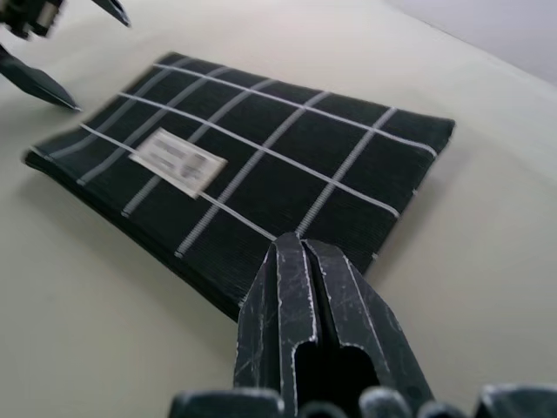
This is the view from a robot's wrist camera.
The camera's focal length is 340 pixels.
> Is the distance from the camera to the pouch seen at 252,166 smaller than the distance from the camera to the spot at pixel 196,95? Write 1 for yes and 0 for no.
1
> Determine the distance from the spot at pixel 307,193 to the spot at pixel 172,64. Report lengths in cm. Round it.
Around 16cm
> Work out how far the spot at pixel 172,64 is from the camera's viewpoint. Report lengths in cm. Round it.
Around 23cm
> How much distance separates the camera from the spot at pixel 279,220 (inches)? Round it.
Around 5in
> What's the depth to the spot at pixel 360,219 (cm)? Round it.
Around 13cm
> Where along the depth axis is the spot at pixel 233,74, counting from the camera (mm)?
Around 213mm
